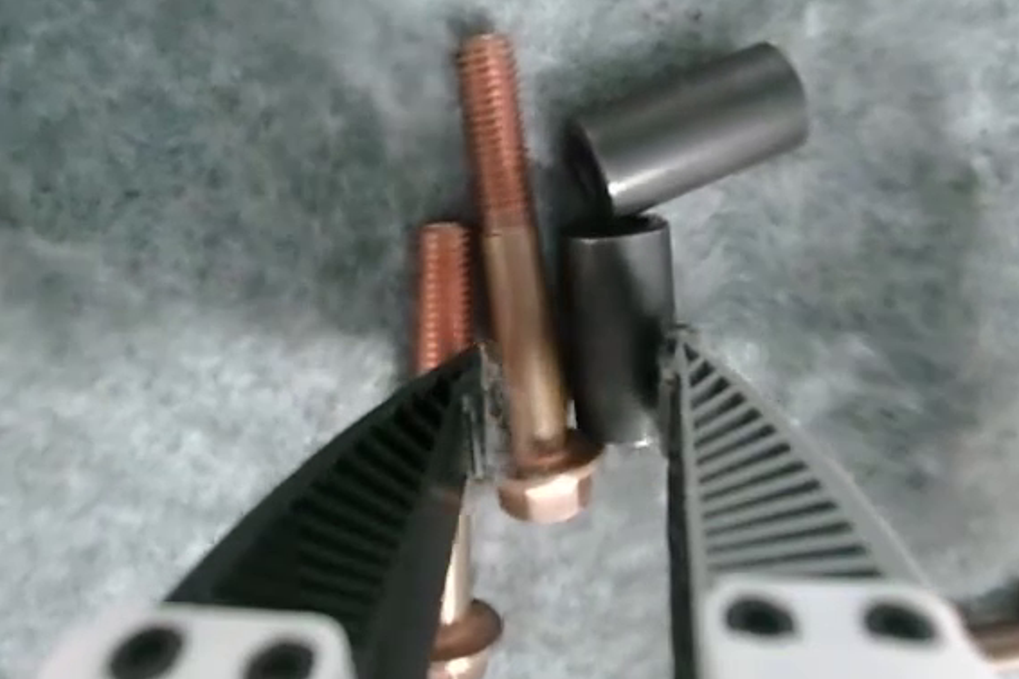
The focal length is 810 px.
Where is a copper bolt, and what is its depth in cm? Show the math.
Pixel: (510, 310)
Edge pixels: (507, 39), (553, 521)
Apparent size = √((553 - 507)² + (521 - 39)²) = 484 px
Physical size ≈ 7.4 cm
Distance = focal length · physical size / apparent size = 810 · 7.4 / 484 = 12.4 cm
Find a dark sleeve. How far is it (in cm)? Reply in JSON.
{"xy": [618, 332], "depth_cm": 12.1}
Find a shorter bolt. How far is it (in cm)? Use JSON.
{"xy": [443, 296], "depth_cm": 12.5}
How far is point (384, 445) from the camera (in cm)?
10.5
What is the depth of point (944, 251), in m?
0.145
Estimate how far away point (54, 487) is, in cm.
12.2
